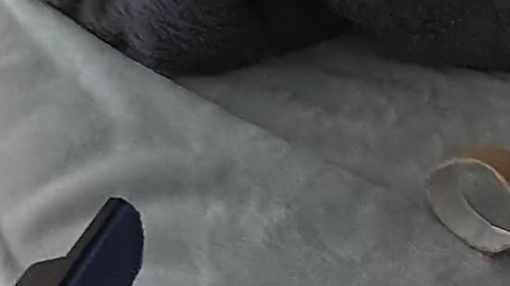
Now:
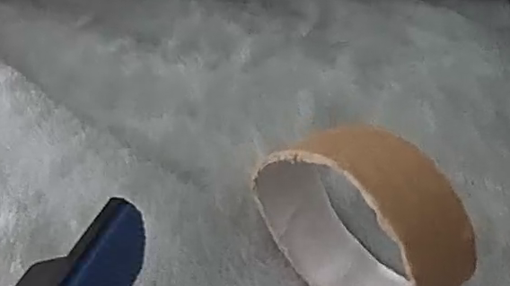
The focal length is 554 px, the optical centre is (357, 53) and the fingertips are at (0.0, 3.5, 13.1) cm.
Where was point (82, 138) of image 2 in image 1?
[318, 165]
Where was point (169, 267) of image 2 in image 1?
[385, 230]
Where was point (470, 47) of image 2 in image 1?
out of view
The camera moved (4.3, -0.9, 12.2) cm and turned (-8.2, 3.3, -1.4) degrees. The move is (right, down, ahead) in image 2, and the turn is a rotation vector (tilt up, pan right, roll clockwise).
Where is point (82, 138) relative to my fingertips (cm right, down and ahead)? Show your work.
Match in image 1: (318, 165)
Lens distortion: too large to triangulate
Depth by eye: about 14.2 cm
Right of the camera: about -7.8 cm
Down from the camera: about 2.4 cm
From the fingertips = (right, down, depth) - fingertips = (-7.8, 2.4, 14.2) - (0.0, 3.5, 13.1) = (-7.8, -1.1, 1.1) cm
Between the fingers? no
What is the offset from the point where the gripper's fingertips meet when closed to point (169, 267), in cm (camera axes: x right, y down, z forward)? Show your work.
Match in image 1: (385, 230)
Lens distortion: too large to triangulate
Depth by eye: about 12.4 cm
Right of the camera: about -4.7 cm
Down from the camera: about 5.3 cm
From the fingertips = (right, down, depth) - fingertips = (-4.7, 5.3, 12.4) - (0.0, 3.5, 13.1) = (-4.7, 1.8, -0.7) cm
Between the fingers? maybe
